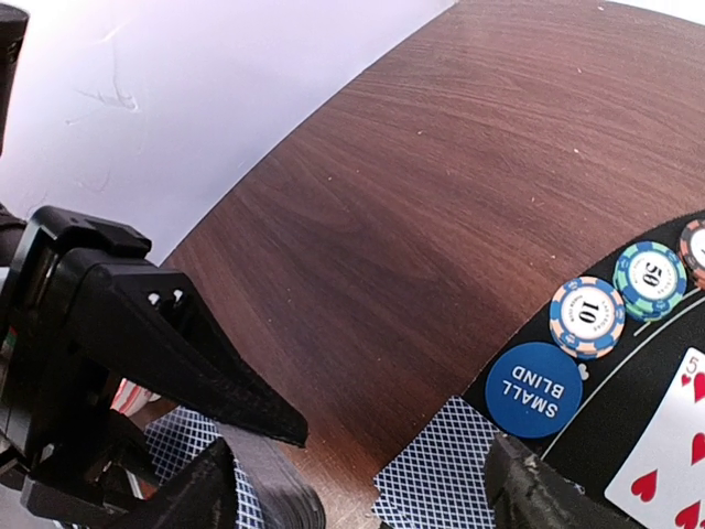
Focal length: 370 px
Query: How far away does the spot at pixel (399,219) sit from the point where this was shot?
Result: 25.8 cm
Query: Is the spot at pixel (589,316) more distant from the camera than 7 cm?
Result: Yep
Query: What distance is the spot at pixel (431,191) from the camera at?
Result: 26.0 cm
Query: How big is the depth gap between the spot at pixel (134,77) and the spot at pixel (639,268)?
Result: 16.2 cm
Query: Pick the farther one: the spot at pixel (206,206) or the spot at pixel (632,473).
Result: The spot at pixel (206,206)
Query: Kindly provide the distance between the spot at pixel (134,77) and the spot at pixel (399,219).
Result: 31.8 cm
